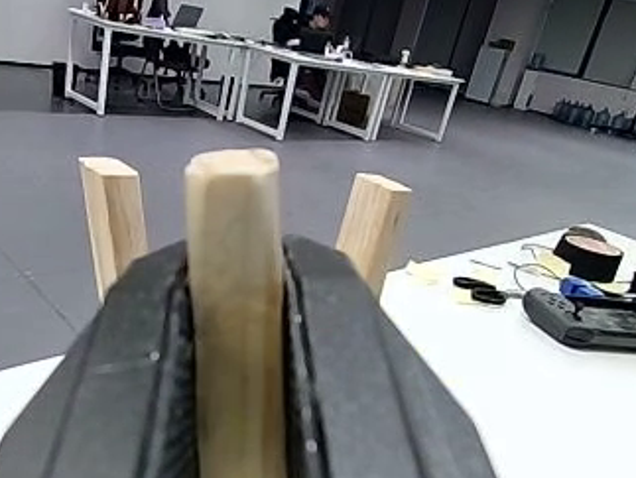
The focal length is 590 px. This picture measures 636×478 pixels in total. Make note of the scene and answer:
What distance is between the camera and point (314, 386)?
0.202ft

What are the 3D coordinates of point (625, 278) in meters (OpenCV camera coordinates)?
(0.519, 0.066, 1.053)

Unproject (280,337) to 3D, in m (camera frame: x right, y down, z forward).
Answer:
(-0.005, 0.013, 0.078)

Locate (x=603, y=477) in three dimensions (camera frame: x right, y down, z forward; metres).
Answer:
(0.248, 0.208, 0.540)

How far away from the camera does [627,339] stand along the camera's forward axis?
2.615ft

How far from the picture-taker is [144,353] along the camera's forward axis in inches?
2.53

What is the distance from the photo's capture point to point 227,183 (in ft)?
0.244

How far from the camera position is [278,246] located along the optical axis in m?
0.078

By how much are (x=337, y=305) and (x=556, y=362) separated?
732 mm

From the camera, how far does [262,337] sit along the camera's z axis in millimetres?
78

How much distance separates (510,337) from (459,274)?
19.4 centimetres

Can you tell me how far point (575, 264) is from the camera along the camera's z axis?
1001mm

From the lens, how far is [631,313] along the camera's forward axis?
86.6 cm

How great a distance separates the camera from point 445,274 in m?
0.950
